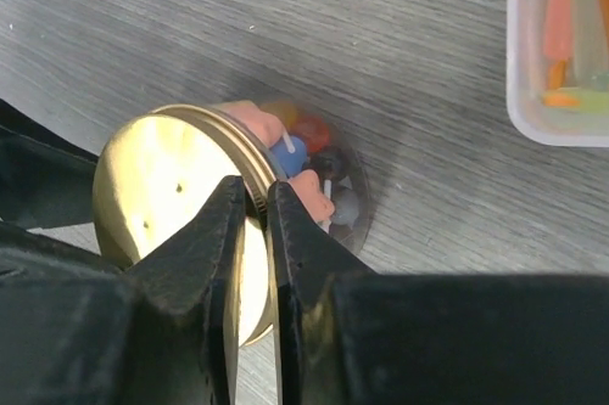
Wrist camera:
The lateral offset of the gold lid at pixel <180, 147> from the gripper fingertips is 2 centimetres to the left.
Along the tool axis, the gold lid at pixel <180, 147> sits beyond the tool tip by 2 centimetres.
